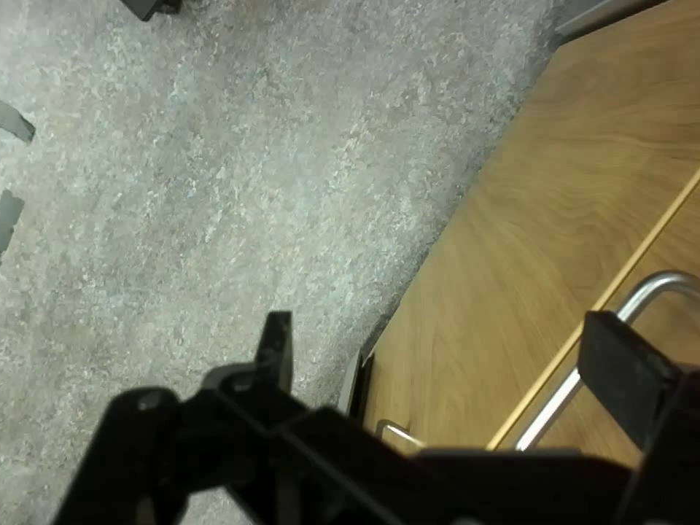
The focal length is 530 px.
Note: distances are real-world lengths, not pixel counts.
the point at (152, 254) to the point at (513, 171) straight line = 73.3 cm.
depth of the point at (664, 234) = 27.1 cm.
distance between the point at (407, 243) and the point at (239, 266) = 33.0 cm.
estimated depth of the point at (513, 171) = 63.1 cm.
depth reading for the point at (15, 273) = 111.2 cm.
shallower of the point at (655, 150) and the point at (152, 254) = The point at (655, 150).
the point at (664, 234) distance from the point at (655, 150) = 8.3 cm.
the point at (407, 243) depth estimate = 99.5 cm.
